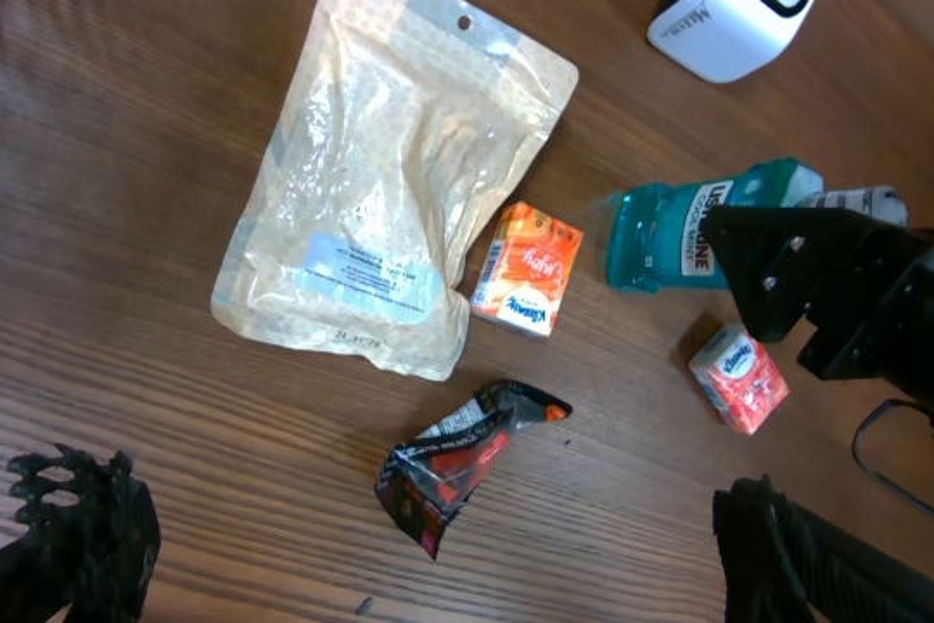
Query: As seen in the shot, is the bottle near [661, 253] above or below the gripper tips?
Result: The bottle near [661, 253] appears above the gripper tips in the shot.
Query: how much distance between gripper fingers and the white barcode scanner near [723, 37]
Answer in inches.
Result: 16.5 in in a straight line.
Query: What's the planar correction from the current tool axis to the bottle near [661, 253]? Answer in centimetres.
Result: The gripper should go 14.0 cm right and 5.1 cm down.
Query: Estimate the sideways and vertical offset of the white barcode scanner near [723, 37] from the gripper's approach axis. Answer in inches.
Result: You'd move 7.7 in right and 2.9 in up.
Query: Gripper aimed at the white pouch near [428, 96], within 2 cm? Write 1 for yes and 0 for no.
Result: 0
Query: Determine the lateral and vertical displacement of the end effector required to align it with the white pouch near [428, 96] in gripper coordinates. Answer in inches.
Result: It's 0.3 in left and 1.7 in up.
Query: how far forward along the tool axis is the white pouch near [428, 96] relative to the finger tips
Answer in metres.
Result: 0.270 m ahead.
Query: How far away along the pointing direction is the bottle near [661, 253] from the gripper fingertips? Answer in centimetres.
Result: About 26.7 cm along the axis.
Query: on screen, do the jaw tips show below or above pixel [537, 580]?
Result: The jaw tips appear above pixel [537, 580] in the picture.
